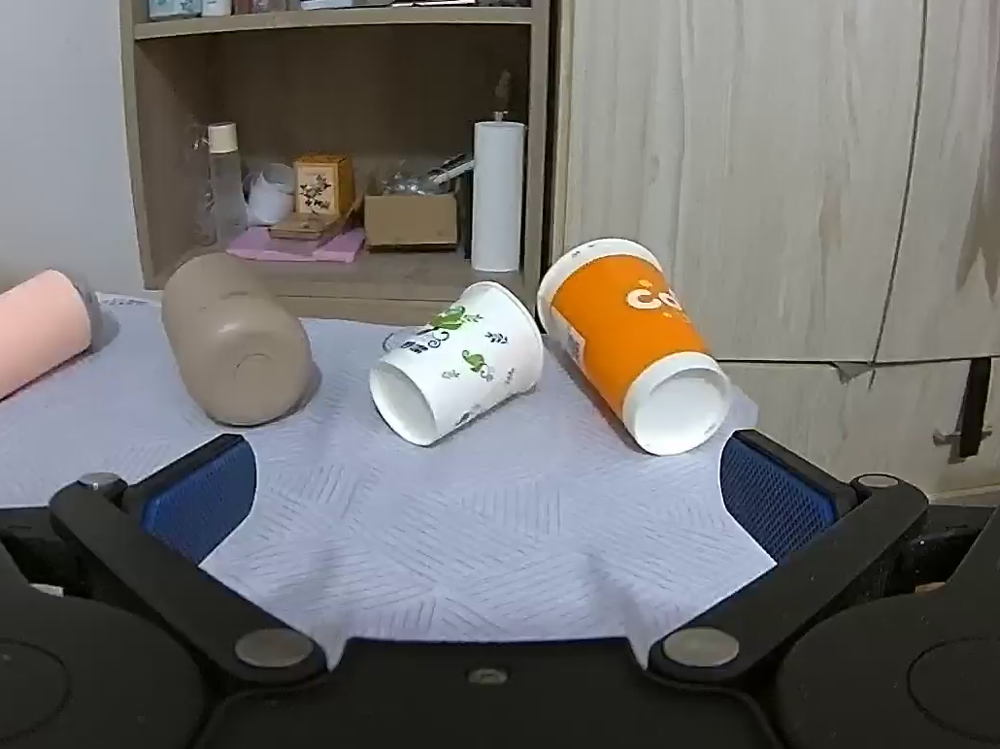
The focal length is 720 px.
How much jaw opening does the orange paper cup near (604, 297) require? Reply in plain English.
Roughly 0.067 m.
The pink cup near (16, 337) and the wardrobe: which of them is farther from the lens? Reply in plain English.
That's the wardrobe.
